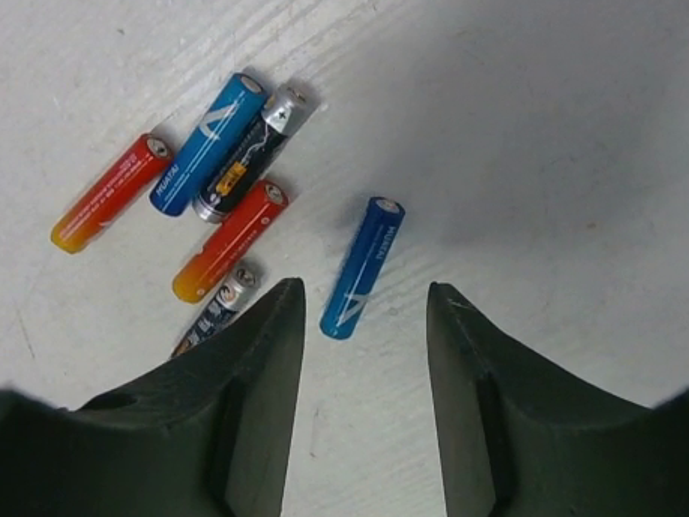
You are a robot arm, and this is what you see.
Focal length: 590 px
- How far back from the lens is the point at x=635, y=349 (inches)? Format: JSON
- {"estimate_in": 6.7}
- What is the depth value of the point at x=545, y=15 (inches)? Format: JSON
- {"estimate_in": 5.2}
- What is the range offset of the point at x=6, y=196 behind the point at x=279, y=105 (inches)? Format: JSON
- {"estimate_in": 1.2}
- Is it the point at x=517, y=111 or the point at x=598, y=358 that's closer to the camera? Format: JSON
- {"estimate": "point at x=517, y=111"}
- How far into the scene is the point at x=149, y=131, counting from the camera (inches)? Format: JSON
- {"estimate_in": 6.3}
